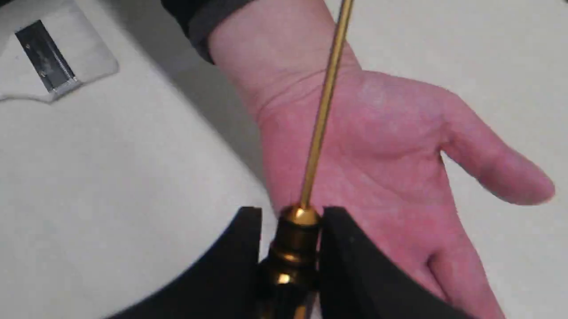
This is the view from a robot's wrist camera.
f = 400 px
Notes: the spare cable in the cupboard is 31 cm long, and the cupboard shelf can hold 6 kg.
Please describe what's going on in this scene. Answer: An open human hand, with a dark sleeve at the wrist, lies palm up over a pale surface. A brass-coloured rod with a thicker end crosses in front of it, next to dark, blurry shapes at the bottom edge. A pale, flat item with a dark rectangle on it is at the upper left.
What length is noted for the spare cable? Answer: 31 cm
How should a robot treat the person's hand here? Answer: Move slowly and gently near it, and avoid pressing the rod into it or pinching the fingers.
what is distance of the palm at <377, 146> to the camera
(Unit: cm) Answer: 17.3cm.
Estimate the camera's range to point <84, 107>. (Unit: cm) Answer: Maybe 37.1cm.
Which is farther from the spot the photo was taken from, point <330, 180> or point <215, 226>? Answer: Probably point <215, 226>.
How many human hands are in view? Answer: One hand
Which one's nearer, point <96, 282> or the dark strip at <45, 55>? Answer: Point <96, 282> is nearer.
